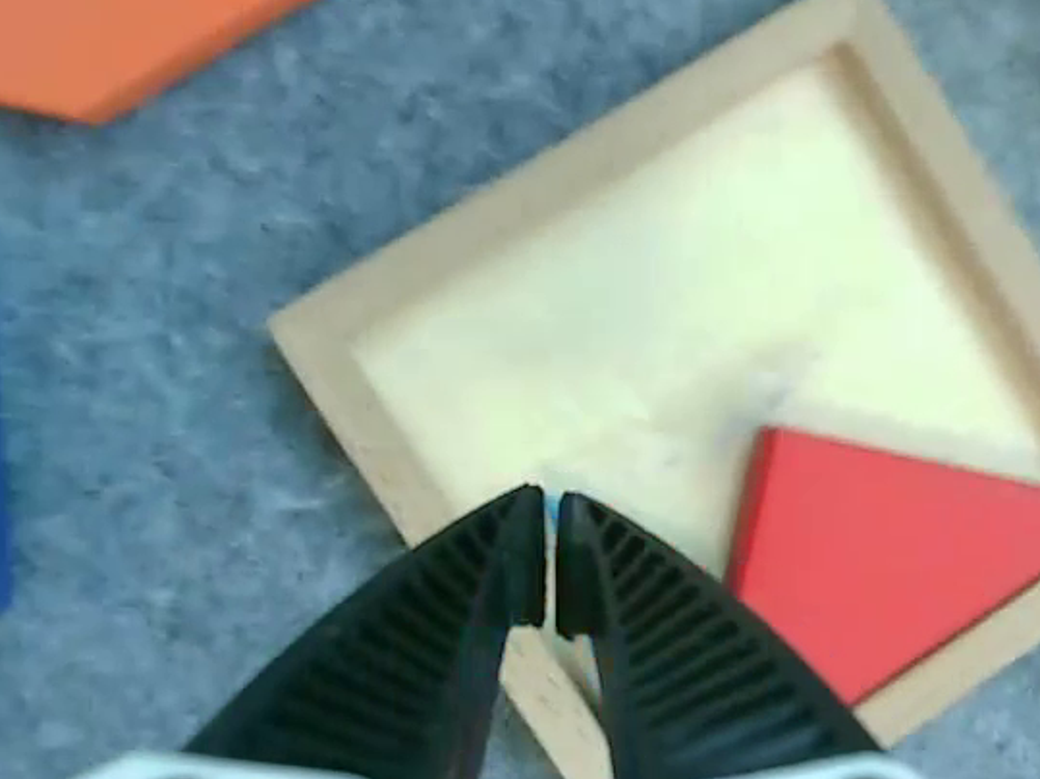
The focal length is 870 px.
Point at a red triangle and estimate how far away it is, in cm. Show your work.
Position in the image: (873, 552)
Edge pixels: (898, 673), (944, 464)
Apparent size = sqrt((944 - 898)^2 + (673 - 464)^2) = 214 px
True size: about 3.7 cm
Distance = focal length * true size / apparent size = 870 * 3.7 / 214 = 15.0 cm
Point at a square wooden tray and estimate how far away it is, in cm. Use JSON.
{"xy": [778, 241], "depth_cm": 15.6}
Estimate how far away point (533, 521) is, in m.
0.12
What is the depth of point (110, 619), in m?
0.14
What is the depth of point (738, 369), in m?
0.15
